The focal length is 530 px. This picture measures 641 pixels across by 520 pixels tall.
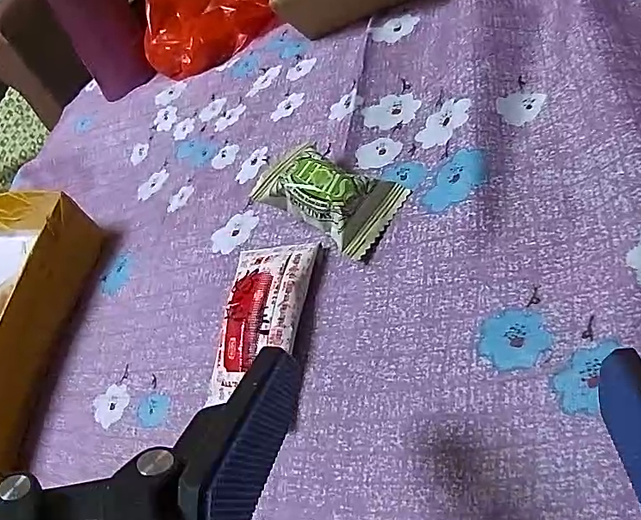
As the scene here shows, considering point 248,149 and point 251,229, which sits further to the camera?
point 248,149

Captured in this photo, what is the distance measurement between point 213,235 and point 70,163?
0.240 meters

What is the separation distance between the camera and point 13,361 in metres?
0.256

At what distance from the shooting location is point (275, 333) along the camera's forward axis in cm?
18.5

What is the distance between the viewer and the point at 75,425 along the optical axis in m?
0.240

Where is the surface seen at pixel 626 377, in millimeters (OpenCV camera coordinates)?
(64, 27, 98)

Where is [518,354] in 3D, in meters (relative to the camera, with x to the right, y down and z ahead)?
(0.056, 0.028, 0.143)

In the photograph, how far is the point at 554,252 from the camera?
6.07 inches

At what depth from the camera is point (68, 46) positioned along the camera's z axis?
1.273 metres

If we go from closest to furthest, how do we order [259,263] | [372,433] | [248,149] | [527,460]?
[527,460] → [372,433] → [259,263] → [248,149]

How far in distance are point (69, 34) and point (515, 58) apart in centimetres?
39.4

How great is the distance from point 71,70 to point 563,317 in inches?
58.81

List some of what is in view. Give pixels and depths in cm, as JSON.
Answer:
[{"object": "green candy", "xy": [329, 195], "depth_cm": 19.5}, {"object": "red packet", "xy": [261, 311], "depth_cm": 19.2}]

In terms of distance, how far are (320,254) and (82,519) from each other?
0.146 m

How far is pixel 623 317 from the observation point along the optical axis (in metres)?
0.129

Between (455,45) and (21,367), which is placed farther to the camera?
(21,367)

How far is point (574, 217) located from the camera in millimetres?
156

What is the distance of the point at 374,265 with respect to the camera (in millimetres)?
191
